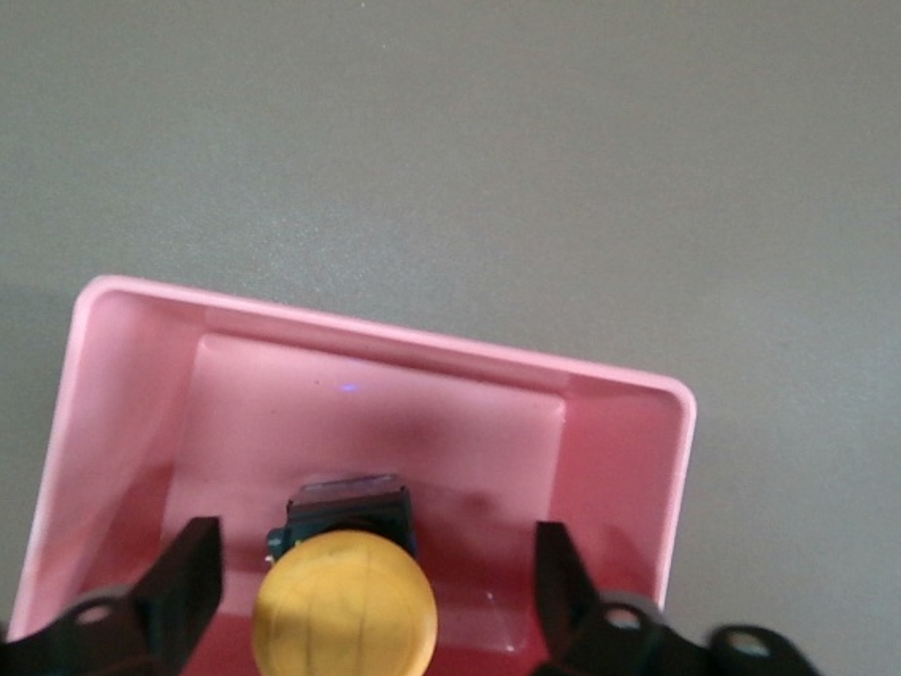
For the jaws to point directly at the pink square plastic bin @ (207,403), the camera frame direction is up.
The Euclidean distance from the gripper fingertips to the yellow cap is 39 mm.
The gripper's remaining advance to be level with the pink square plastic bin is 43 mm.
